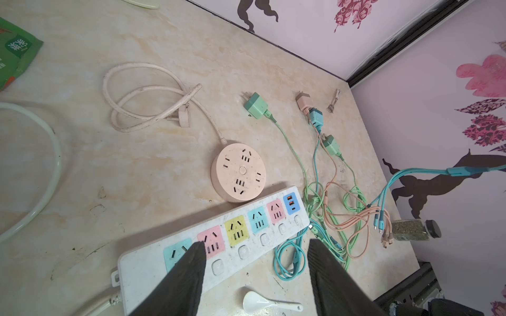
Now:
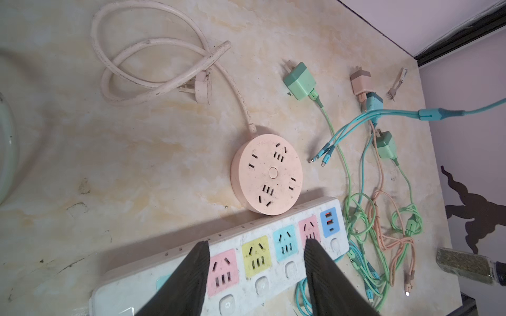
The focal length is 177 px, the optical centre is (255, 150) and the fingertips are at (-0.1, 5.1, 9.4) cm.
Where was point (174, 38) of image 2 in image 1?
[160, 85]
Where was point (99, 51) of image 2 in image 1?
[109, 99]
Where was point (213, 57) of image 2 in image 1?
[191, 94]
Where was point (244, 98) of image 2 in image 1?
[215, 121]
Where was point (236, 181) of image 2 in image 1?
[215, 178]
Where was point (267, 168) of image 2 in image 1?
[237, 167]
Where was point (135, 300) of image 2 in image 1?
[149, 263]
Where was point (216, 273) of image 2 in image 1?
[207, 243]
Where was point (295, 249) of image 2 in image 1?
[266, 224]
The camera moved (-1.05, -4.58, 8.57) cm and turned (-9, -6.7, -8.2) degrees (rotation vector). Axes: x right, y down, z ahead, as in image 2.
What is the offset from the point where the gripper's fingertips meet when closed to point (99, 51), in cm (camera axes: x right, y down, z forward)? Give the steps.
Match in image 1: (109, 99)
Lens distortion: small
Without the rotation = (109, 99) rotated by (9, 6.7, 8.2) degrees = (143, 54)
Disparity in x = 143 - 99 = 44 px
Pixels from centre = 143 - 255 = -112 px
Depth = (focal length * move right - pixels from centre * move ahead) / disparity = (177 * (-1.05) - (-112) * 8.57) / 44 = (-185.85 - (-959.84)) / 44 = 773.99 / 44 = 17.6 cm
Right of the camera ~ -15.7 cm
Down from the camera ~ -9.2 cm
From the fingertips = (right, down, depth) - fingertips = (-15.7, -9.2, 17.6) - (-0.1, 5.1, 9.4) = (-15.6, -14.3, 8.2) cm
If I closed now, would that point be between the fingertips? no
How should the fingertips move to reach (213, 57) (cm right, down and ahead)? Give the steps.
Match in image 1: (191, 94)
Lens distortion: small
Without the rotation = (191, 94) rotated by (9, 6.7, 8.2) degrees = (221, 56)
Disparity in x = 221 - 213 = 8 px, too small to triangulate
Depth by eye ~ 15.9 cm
Right of the camera ~ -3.8 cm
Down from the camera ~ -7.8 cm
From the fingertips = (right, down, depth) - fingertips = (-3.8, -7.8, 15.9) - (-0.1, 5.1, 9.4) = (-3.7, -12.9, 6.5) cm
If I closed now, would that point be between the fingertips? no
